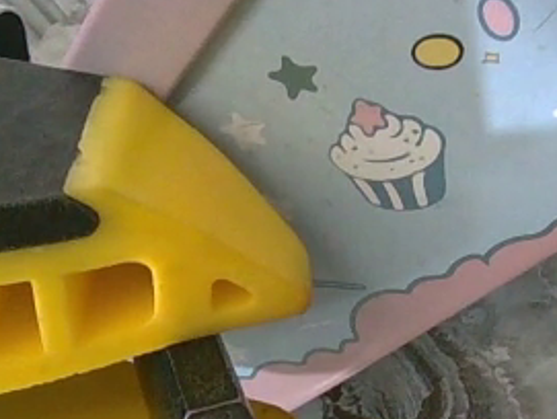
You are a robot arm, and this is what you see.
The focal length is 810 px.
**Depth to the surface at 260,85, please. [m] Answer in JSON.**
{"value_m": 0.117}

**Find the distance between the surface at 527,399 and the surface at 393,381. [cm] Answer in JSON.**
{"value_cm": 3.8}

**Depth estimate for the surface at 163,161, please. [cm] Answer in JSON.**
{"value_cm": 10.3}

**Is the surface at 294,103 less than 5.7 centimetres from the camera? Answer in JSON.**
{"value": false}

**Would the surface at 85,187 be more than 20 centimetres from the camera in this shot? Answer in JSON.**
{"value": false}

